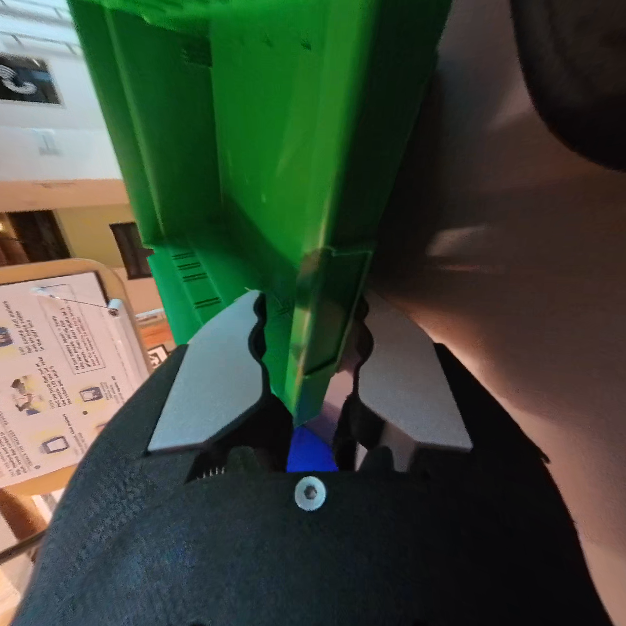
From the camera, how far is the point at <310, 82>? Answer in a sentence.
The camera is 0.138m from the point at <310, 82>.
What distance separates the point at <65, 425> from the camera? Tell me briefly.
0.394m.
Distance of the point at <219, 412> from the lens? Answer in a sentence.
Its depth is about 0.068m.
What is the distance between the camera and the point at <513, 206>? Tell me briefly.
Approximately 0.085m.
